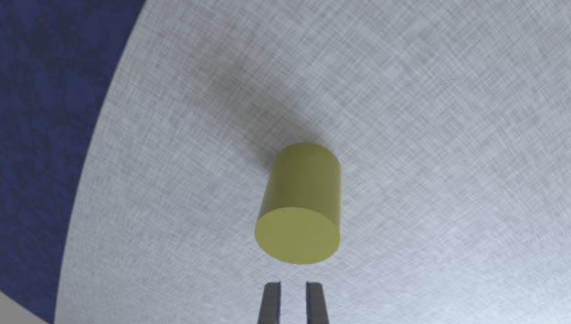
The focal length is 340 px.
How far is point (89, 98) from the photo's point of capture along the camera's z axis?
1.197 meters

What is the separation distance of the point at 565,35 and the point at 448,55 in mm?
84

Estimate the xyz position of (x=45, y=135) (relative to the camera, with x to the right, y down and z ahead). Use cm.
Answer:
(-113.6, -13.5, 134.9)

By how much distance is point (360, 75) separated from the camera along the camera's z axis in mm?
196

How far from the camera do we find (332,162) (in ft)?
0.732

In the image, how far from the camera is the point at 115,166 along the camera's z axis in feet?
0.878

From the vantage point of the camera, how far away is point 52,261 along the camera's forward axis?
2.088 m

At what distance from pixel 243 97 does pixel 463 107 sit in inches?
5.57

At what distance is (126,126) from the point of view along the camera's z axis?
0.241 meters

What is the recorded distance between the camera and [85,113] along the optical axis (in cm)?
124.6

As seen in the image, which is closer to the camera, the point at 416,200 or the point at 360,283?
the point at 416,200

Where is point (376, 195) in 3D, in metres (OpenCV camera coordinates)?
(0.068, 0.025, 0.248)

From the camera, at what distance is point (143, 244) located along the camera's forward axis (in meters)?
0.328

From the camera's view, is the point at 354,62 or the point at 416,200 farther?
the point at 416,200

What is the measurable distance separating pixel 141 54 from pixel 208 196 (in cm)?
12.4

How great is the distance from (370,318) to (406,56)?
0.975ft
